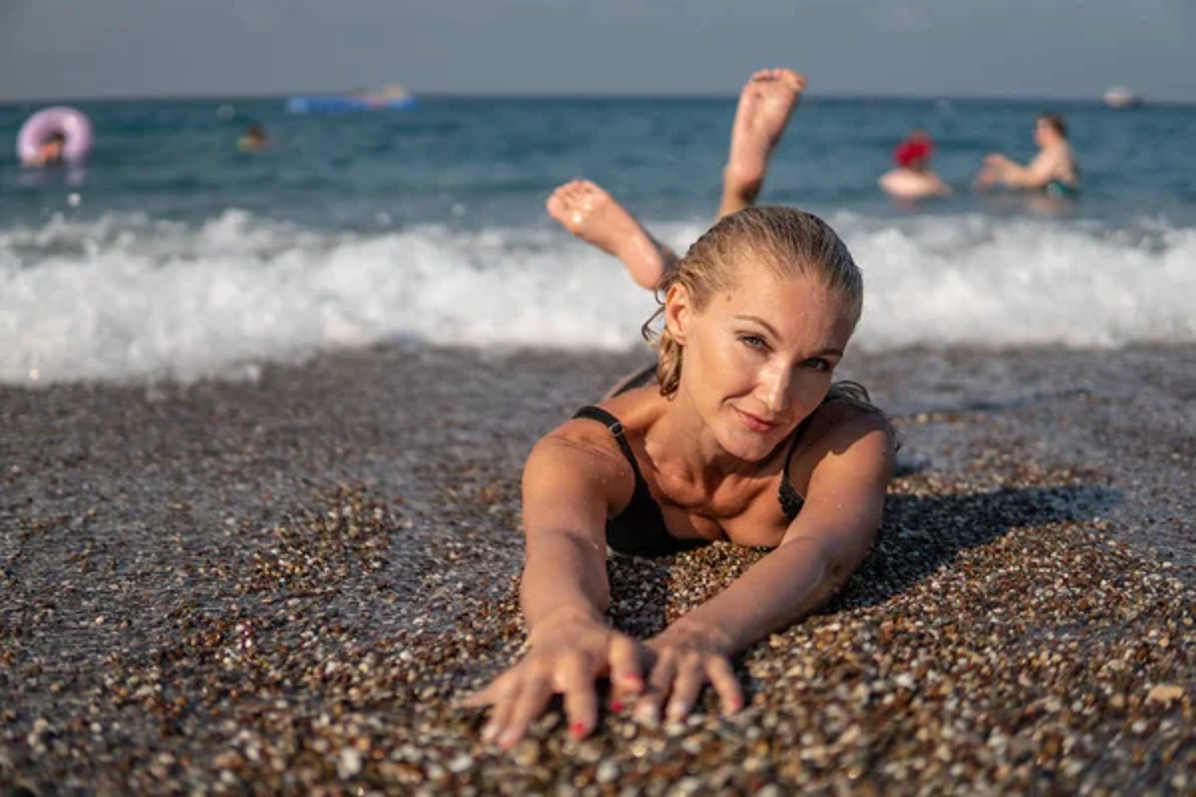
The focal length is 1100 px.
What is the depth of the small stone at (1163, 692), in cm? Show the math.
Edges: (1148, 691), (1184, 695)
True span ≈ 8.4 cm
Span in the image = √((1184 - 1148)² + (695 - 691)²) = 36 px
Depth = focal length · true span / span in the image = 1100 · 8.4 / 36 = 256.7 cm
